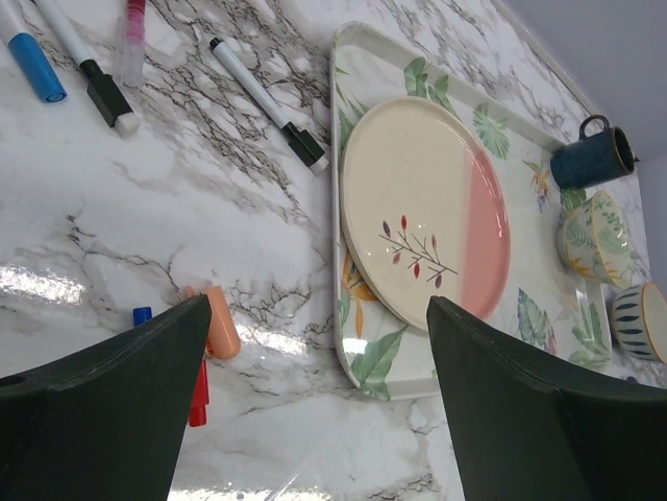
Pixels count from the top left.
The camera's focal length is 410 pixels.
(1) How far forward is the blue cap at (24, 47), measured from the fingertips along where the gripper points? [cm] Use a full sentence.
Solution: To be level with the blue cap at (24, 47), the gripper must still advance 12.4 cm.
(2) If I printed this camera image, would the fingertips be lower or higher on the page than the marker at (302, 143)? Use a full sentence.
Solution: The fingertips are lower in the camera image.
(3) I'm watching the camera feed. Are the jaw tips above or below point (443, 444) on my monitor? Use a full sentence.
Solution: The jaw tips appear above point (443, 444) in the picture.
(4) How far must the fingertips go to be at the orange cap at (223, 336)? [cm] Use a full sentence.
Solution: From the end effector fingertips to the orange cap at (223, 336) it is 9.2 cm.
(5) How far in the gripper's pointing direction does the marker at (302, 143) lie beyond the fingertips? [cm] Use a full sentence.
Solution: The forward distance from the fingertips along the tool axis to the marker at (302, 143) is 16.4 cm.
